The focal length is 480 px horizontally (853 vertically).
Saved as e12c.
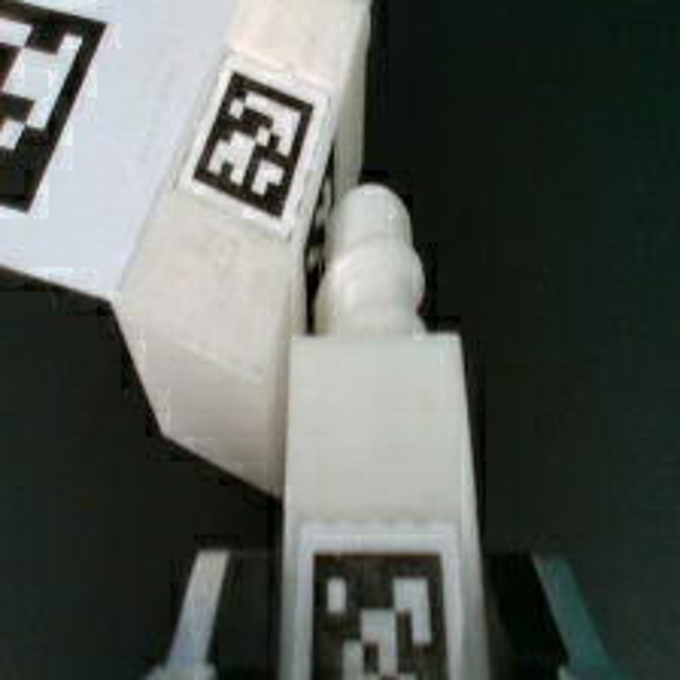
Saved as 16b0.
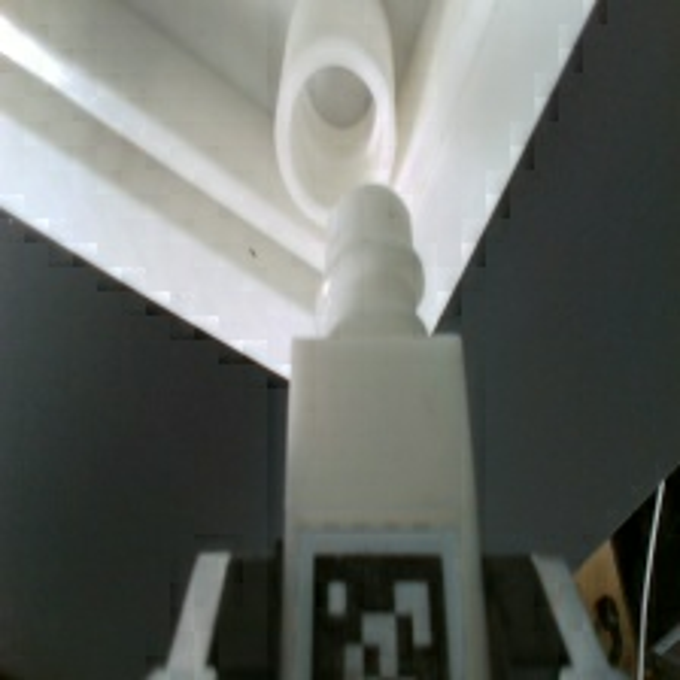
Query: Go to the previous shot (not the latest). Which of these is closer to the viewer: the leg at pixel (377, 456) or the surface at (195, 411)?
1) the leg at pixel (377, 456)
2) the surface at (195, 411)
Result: 1
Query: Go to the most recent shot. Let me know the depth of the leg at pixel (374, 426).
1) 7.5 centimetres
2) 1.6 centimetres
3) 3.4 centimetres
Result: 1
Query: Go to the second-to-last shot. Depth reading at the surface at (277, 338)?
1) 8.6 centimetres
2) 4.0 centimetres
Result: 1
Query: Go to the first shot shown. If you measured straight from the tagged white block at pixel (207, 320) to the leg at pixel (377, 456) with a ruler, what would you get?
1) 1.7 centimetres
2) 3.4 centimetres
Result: 2
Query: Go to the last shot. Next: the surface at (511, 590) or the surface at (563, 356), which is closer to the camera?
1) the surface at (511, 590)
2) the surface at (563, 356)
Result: 1
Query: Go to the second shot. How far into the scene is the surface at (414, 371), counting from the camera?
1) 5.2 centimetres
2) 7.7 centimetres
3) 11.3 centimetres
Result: 2
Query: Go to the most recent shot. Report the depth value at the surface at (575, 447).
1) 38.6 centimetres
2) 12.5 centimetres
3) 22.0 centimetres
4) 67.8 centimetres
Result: 3
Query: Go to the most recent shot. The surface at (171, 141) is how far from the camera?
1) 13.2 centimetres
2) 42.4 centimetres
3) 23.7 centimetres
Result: 1
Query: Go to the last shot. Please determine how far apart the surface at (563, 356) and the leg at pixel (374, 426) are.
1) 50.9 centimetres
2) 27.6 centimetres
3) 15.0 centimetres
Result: 3
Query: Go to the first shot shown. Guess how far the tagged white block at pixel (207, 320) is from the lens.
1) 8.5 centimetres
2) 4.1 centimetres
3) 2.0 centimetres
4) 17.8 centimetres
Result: 1
